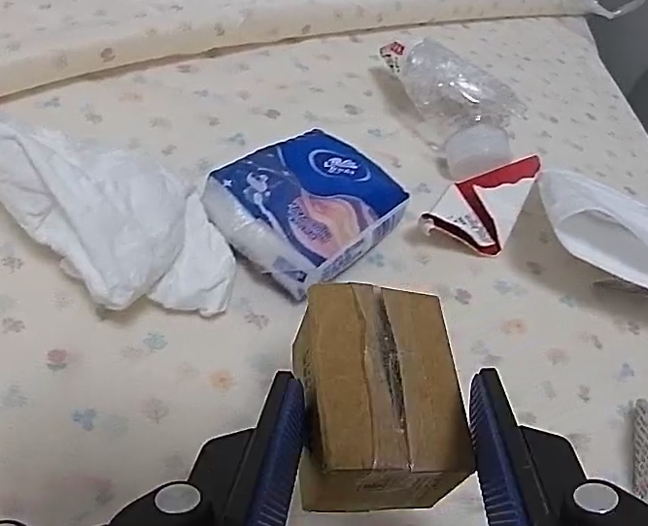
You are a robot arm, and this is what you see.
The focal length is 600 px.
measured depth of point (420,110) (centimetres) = 30.4
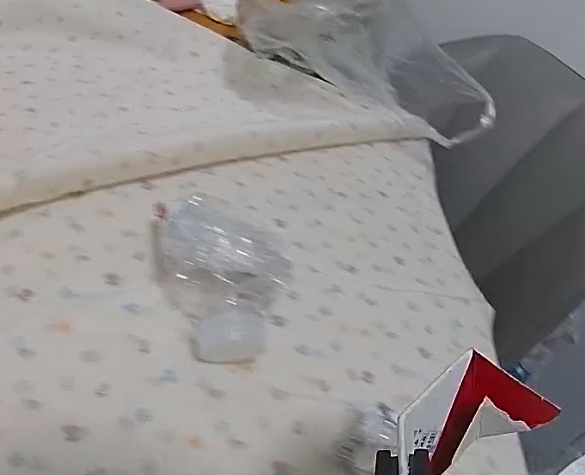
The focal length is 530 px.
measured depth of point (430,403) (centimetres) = 12.7
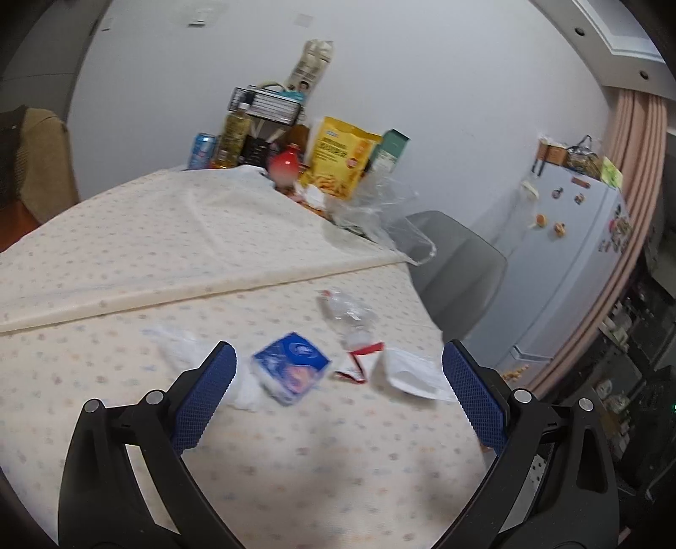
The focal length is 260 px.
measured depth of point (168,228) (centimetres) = 35.1
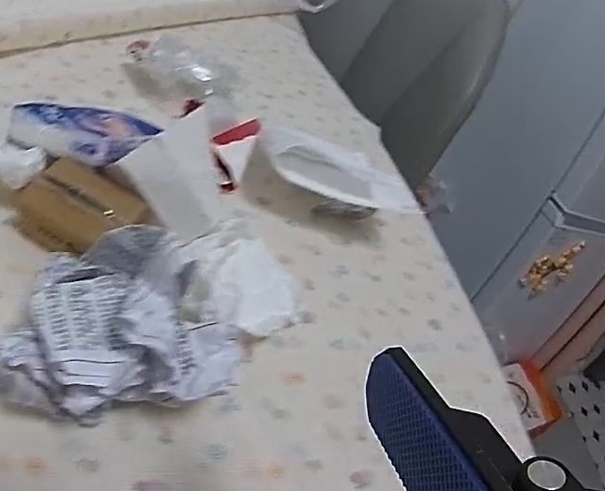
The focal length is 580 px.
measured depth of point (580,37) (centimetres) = 109.4
